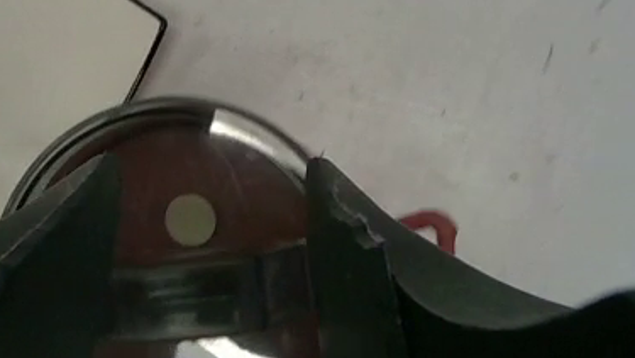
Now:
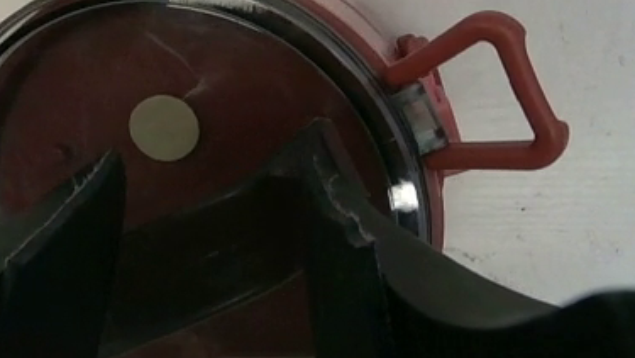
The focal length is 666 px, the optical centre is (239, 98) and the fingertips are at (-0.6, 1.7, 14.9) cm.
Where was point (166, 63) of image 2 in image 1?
[202, 172]
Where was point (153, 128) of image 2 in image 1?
[182, 218]
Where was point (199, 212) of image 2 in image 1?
[207, 268]
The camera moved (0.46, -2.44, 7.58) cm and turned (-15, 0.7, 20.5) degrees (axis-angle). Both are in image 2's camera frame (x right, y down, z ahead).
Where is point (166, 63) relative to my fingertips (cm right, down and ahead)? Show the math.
In image 1: (202, 172)
Lens distortion: small
With the camera's turn undone = (202, 172) rotated by (15, -0.7, -20.5) degrees = (191, 10)
Disparity in y = 10 - 63 = -53 px
Pixels from centre = 10 - 98 = -88 px
Depth = (focal length × move down - pixels from centre × move ahead) / disparity = (666 × (-2.44) - (-88) × 7.58) / (-53) = (-1625.04 - (-667.04)) / (-53) = -958 / (-53) = 18.1 cm
Right of the camera = (x - centre x) × depth / focal length = (166 - 239) × 18.1 / 666 = -2.0 cm
Down from the camera = (y - centre y) × depth / focal length = (63 - 98) × 18.1 / 666 = -1.0 cm
From the fingertips = (right, down, depth) - fingertips = (-2.0, -1.0, 18.1) - (-0.6, 1.7, 14.9) = (-1.4, -2.7, 3.2) cm
Would closing now pinch that exact spot? no
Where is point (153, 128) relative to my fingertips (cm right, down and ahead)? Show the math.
In image 1: (182, 218)
Lens distortion: small
With the camera's turn undone = (182, 218) rotated by (15, -0.7, -20.5) degrees = (189, 60)
Disparity in y = 60 - 128 = -68 px
Pixels from centre = 60 - 98 = -38 px
Depth = (focal length × move down - pixels from centre × move ahead) / disparity = (666 × (-2.44) - (-38) × 7.58) / (-68) = (-1625.04 - (-288.04)) / (-68) = -1337 / (-68) = 19.7 cm
Right of the camera = (x - centre x) × depth / focal length = (153 - 239) × 19.7 / 666 = -2.5 cm
Down from the camera = (y - centre y) × depth / focal length = (128 - 98) × 19.7 / 666 = 0.9 cm
From the fingertips = (right, down, depth) - fingertips = (-2.5, 0.9, 19.7) - (-0.6, 1.7, 14.9) = (-1.9, -0.8, 4.8) cm
Would closing now pinch that exact spot? no
